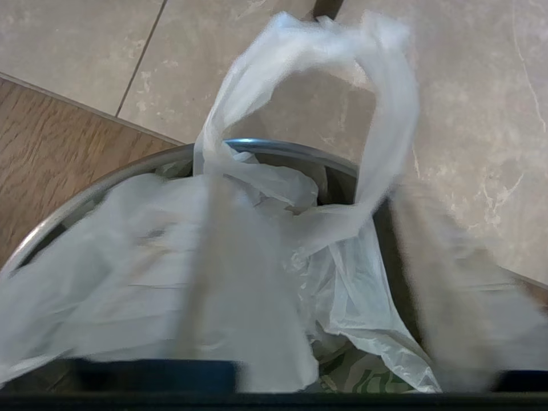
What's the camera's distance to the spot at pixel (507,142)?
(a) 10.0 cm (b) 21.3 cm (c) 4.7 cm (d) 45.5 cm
(d) 45.5 cm
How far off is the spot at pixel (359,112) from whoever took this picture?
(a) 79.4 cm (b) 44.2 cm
(b) 44.2 cm
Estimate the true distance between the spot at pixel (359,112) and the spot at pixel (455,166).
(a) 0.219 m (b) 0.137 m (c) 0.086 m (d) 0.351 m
(b) 0.137 m
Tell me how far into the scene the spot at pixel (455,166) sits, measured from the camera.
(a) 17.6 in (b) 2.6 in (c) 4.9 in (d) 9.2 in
(a) 17.6 in
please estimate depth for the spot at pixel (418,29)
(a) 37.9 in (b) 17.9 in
(b) 17.9 in
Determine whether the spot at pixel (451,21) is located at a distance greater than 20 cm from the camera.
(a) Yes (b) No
(a) Yes
